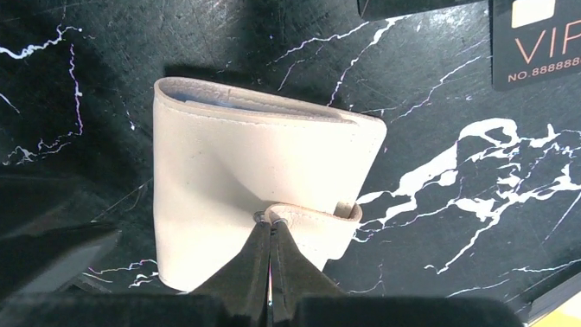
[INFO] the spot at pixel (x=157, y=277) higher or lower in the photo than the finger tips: lower
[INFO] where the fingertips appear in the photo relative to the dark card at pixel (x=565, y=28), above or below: below
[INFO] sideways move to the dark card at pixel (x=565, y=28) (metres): right 0.091
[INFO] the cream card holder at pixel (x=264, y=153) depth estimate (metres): 0.134
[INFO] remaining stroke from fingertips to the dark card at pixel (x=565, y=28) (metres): 0.025
